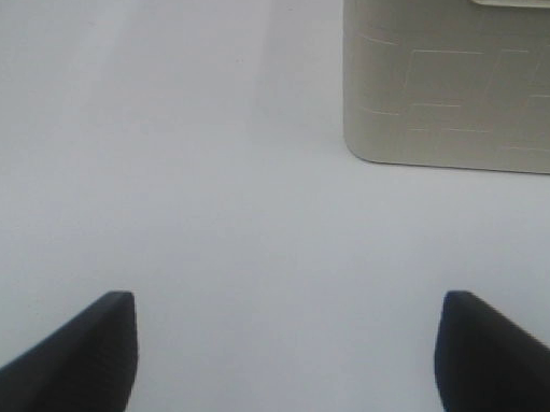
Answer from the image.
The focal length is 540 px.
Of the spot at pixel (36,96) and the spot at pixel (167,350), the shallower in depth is the spot at pixel (167,350).
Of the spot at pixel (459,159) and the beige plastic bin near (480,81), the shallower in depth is the beige plastic bin near (480,81).
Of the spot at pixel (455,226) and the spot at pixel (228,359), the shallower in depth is the spot at pixel (228,359).
